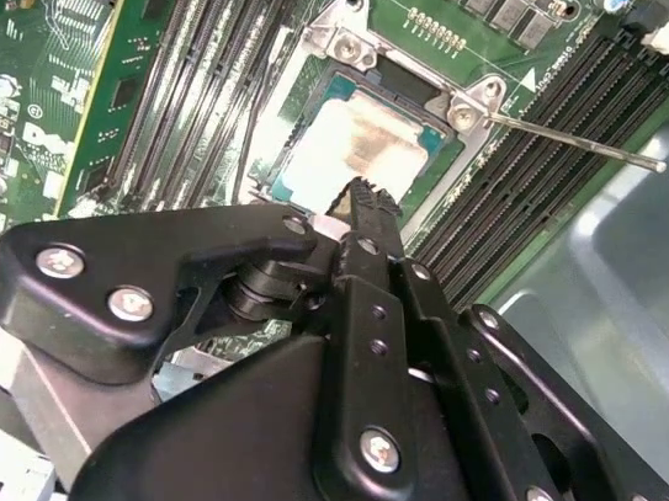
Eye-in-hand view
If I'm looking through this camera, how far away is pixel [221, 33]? 6.2 inches
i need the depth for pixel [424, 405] 3.4 inches
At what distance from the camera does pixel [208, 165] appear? 7.2 inches
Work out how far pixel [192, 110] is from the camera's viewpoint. 6.7 inches
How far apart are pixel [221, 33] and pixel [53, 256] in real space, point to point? 4.5 inches
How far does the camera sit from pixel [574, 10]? 6.1 inches
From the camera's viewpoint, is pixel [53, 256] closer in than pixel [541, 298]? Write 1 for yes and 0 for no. 1
